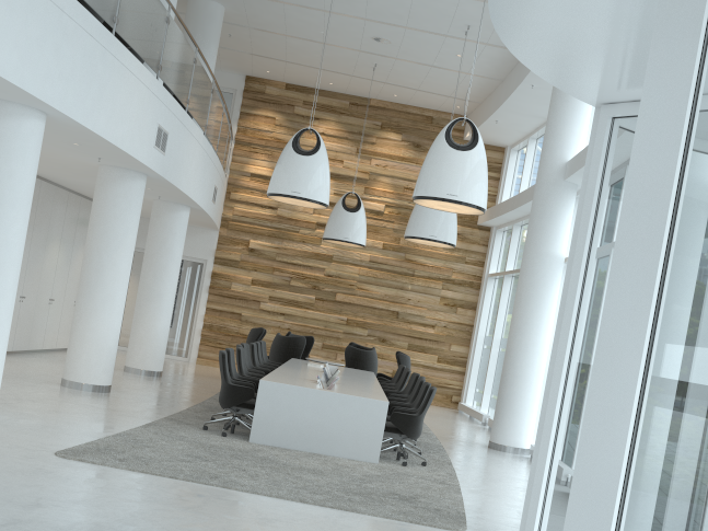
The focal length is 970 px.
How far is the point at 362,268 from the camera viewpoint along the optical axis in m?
22.4

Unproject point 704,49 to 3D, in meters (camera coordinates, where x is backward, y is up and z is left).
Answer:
(-2.82, 0.62, -1.02)

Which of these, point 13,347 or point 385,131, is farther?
point 385,131

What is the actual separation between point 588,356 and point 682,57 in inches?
120

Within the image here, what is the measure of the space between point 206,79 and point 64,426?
7619mm

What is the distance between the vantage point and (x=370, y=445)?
11.0m

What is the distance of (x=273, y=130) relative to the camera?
74.4ft

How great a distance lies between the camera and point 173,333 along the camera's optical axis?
22.6 meters

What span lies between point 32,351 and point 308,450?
347 inches

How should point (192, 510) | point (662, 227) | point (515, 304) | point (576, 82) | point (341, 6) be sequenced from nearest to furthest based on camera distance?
point (662, 227) < point (576, 82) < point (192, 510) < point (515, 304) < point (341, 6)

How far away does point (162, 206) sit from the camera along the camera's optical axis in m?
17.4

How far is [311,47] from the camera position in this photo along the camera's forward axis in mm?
19436

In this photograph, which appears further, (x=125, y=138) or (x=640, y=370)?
(x=125, y=138)

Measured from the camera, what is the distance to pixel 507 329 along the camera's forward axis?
2005cm

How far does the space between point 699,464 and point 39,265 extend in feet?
54.1

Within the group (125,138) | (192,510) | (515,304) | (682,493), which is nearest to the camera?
(682,493)

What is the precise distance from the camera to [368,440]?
1104cm

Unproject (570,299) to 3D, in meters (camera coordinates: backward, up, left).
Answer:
(-5.79, -0.20, -1.30)

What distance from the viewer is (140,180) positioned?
45.2ft

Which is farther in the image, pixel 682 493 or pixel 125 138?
pixel 125 138

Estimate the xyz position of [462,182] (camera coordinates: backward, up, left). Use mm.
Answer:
(-11002, 931, -1224)

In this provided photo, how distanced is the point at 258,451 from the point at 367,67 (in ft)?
37.4

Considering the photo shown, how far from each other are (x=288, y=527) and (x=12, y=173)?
485 cm
